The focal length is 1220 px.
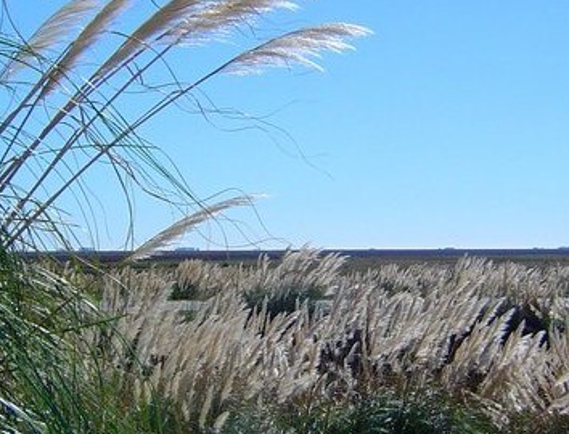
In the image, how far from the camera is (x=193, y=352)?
173 inches

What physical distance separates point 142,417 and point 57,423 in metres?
0.74

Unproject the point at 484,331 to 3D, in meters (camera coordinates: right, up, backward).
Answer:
(0.93, -0.54, -5.64)

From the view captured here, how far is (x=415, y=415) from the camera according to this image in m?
4.88

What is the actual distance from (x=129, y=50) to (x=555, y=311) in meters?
5.16

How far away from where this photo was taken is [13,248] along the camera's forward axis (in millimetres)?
2870

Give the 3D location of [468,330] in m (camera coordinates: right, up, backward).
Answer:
(0.93, -0.57, -6.09)

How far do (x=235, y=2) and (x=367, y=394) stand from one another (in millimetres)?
2150

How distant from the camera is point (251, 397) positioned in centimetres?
456

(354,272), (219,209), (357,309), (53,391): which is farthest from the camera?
(354,272)

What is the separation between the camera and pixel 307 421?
4748 millimetres

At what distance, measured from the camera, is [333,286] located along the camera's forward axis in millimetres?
8694

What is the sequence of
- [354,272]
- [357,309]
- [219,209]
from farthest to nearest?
[354,272]
[357,309]
[219,209]

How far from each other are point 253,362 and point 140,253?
68 centimetres

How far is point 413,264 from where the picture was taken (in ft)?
47.4

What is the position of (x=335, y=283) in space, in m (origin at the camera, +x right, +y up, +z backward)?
(0.38, -0.50, -9.02)

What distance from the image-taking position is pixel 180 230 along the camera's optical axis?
168 inches

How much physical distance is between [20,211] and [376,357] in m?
2.54

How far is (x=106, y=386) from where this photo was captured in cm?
306

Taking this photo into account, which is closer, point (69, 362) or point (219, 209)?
point (69, 362)

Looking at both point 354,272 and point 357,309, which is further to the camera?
point 354,272

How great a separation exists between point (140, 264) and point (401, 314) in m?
1.31
